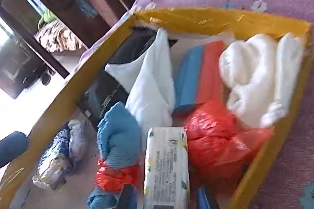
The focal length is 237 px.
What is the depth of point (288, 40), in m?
0.14
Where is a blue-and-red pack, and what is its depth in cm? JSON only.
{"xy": [200, 80], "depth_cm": 20.1}
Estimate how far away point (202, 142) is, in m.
0.15
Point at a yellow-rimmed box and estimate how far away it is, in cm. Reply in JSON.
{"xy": [279, 129], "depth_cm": 13.2}
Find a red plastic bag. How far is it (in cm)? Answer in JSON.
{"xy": [215, 139], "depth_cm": 14.7}
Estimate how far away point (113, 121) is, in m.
0.17
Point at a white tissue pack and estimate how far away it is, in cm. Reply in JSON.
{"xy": [164, 189], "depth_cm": 11.8}
